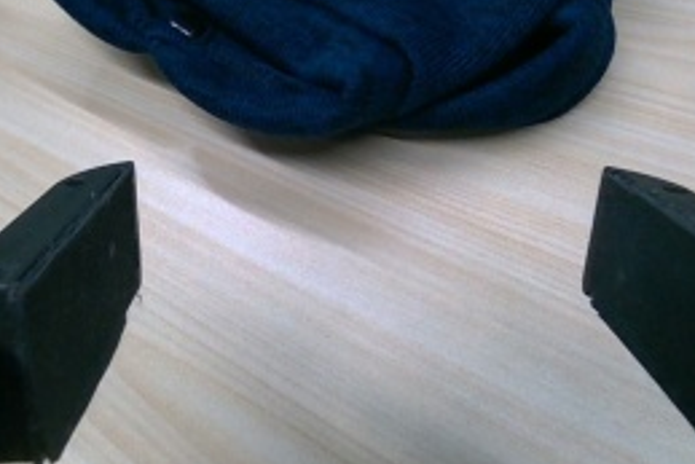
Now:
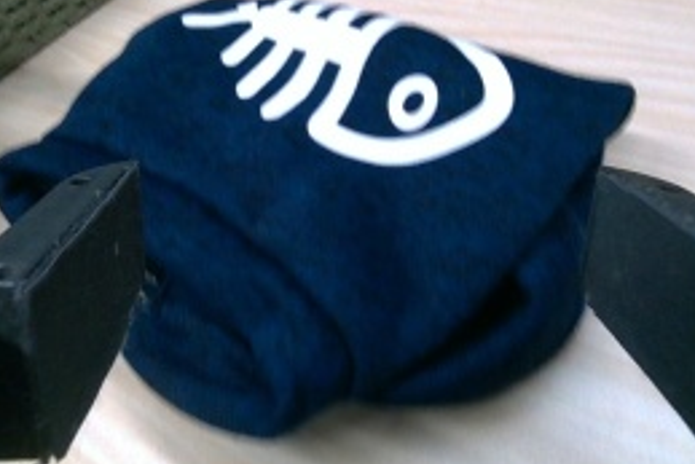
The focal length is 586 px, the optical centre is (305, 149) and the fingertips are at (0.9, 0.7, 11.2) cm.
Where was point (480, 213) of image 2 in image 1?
out of view
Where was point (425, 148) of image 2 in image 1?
out of view
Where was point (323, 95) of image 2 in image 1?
out of view
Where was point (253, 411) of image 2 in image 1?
[318, 102]
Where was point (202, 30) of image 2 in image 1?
out of view
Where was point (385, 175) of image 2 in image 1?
out of view
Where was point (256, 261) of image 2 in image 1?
[303, 5]
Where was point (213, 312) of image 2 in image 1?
[262, 45]
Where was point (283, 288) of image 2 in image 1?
[333, 22]
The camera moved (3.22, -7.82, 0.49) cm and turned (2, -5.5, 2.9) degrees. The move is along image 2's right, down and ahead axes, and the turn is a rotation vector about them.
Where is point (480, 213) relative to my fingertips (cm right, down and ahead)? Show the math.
In image 1: out of view, so can't triangulate
Depth: about 18.2 cm
Right of the camera = (x - centre x) * depth / focal length = (480 - 305) * 18.2 / 586 = 5.4 cm
Down from the camera = (y - centre y) * depth / focal length = (213 - 149) * 18.2 / 586 = 2.0 cm
From the fingertips = (right, down, depth) - fingertips = (5.4, 2.0, 18.2) - (0.9, 0.7, 11.2) = (4.5, 1.3, 7.0) cm
Between the fingers? no
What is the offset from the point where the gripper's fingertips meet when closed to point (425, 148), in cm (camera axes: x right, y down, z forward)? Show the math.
In image 1: out of view, so can't triangulate
Depth: about 20.4 cm
Right of the camera = (x - centre x) * depth / focal length = (425 - 305) * 20.4 / 586 = 4.2 cm
Down from the camera = (y - centre y) * depth / focal length = (148 - 149) * 20.4 / 586 = 0.0 cm
From the fingertips = (right, down, depth) - fingertips = (4.2, 0.0, 20.4) - (0.9, 0.7, 11.2) = (3.3, -0.7, 9.2) cm
Between the fingers? no
